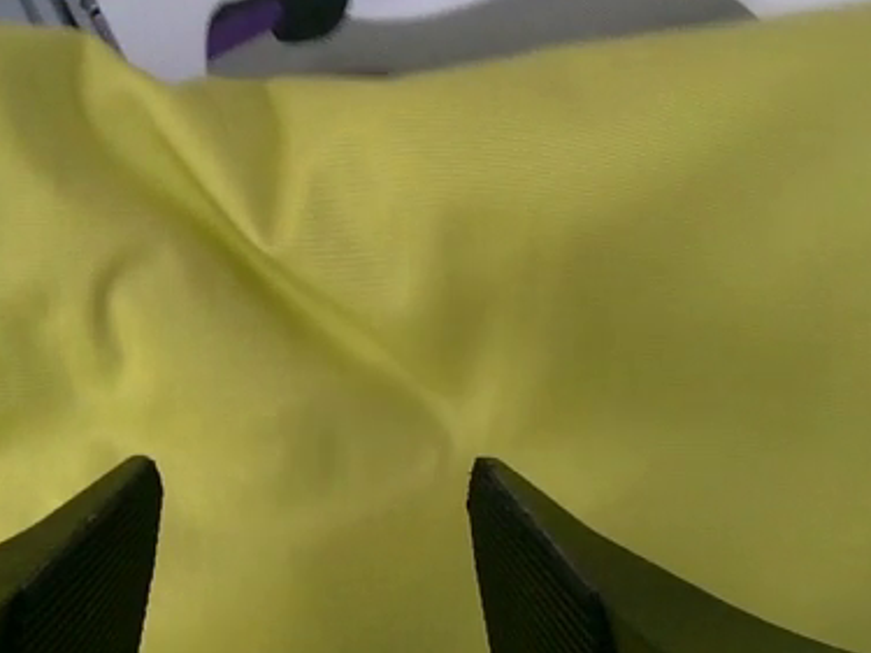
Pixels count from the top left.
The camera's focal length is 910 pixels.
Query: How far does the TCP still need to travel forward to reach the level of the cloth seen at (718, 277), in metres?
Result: 0.039 metres.
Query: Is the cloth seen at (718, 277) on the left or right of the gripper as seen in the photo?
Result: Right.
